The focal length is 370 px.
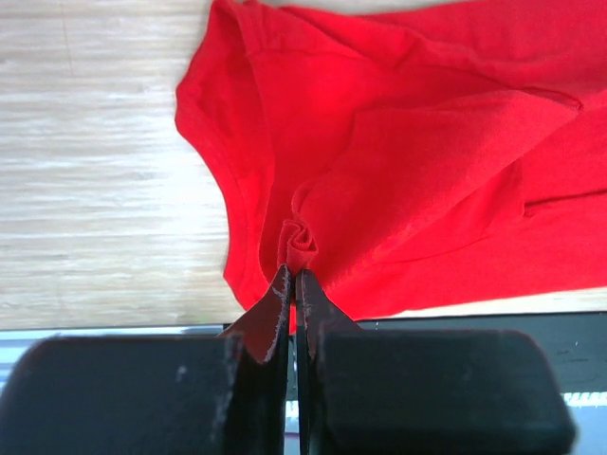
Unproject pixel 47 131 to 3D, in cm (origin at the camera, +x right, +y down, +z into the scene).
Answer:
(-20.3, -7.8, 29.2)

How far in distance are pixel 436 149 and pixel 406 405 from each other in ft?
0.835

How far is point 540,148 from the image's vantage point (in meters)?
0.308

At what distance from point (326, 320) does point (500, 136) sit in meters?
0.229

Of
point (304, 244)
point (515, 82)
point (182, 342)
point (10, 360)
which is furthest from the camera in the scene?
point (10, 360)

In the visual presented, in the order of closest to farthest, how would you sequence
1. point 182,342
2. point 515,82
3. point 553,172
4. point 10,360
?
point 182,342 < point 515,82 < point 553,172 < point 10,360

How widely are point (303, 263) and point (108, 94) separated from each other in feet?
0.757

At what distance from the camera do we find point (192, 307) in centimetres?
36.2

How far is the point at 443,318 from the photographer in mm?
375

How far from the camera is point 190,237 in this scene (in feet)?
1.089

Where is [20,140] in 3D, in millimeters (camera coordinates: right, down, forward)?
(-227, -71, 294)

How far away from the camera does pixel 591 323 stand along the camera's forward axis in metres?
0.381

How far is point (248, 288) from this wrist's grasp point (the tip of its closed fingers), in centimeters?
20.7

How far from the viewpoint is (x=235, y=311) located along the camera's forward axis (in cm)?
36.5

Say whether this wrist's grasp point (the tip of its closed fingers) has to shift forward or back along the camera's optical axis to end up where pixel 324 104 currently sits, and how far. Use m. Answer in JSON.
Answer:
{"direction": "forward", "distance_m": 0.133}

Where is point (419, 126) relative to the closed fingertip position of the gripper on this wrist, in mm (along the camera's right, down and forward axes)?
(88, -94, 122)

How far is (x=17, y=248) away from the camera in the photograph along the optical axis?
13.03 inches

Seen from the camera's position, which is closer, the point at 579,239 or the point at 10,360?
the point at 579,239

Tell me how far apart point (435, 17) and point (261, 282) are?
253mm

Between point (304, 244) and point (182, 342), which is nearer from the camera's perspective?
point (182, 342)

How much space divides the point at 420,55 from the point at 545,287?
0.834ft

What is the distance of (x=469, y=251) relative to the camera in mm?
341

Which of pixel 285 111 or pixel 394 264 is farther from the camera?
pixel 394 264

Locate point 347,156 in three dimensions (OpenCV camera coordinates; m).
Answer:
(0.032, -0.055, 0.280)

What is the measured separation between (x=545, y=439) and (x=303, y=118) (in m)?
0.277

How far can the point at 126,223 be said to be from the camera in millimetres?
325

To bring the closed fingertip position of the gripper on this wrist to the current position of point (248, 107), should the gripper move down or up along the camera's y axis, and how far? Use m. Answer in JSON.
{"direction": "up", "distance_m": 0.113}
